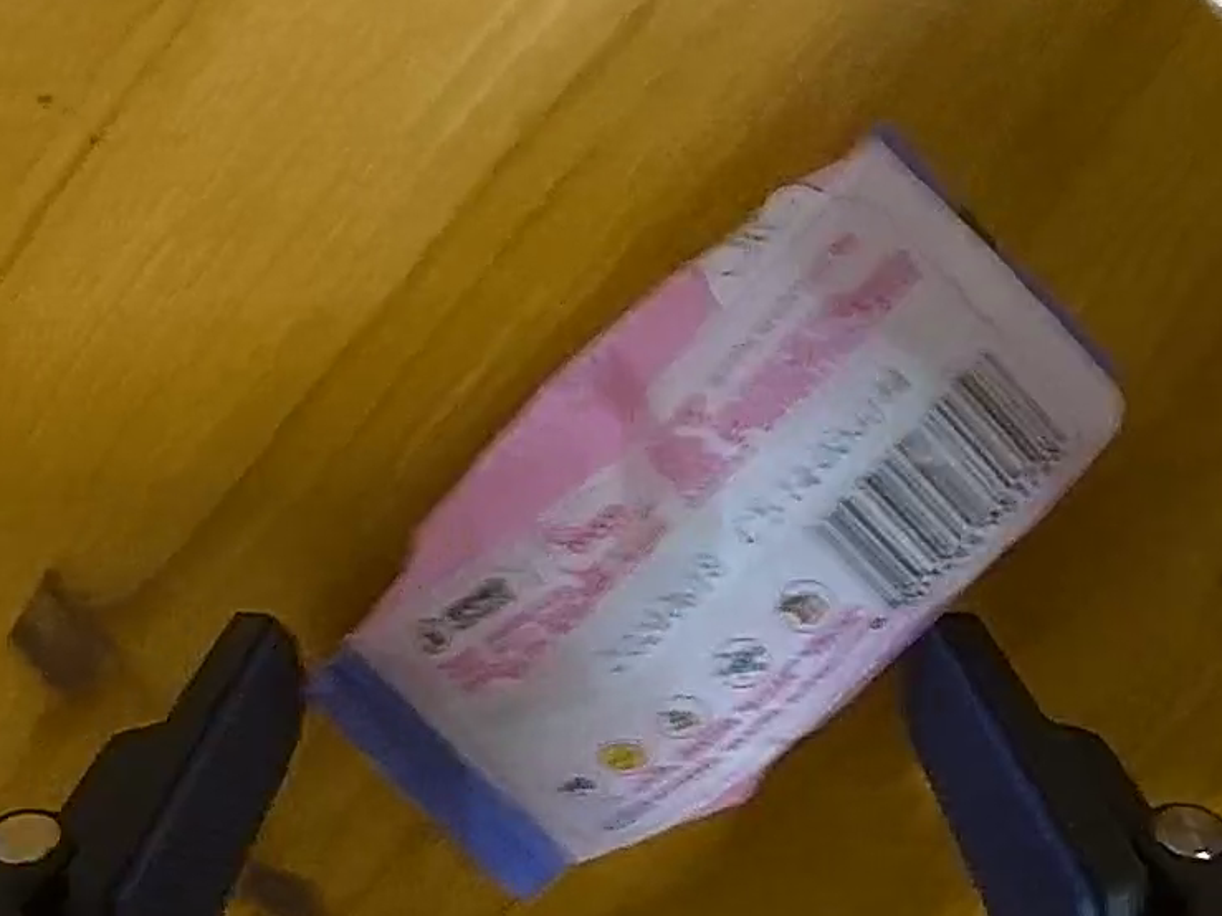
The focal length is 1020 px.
Q: Width of the pink packet please. Tell me briefly.
A: About 48 millimeters across.
Q: How far does the camera sit from the worktop? Tell me briefly.
A: 121 millimeters, roughly.
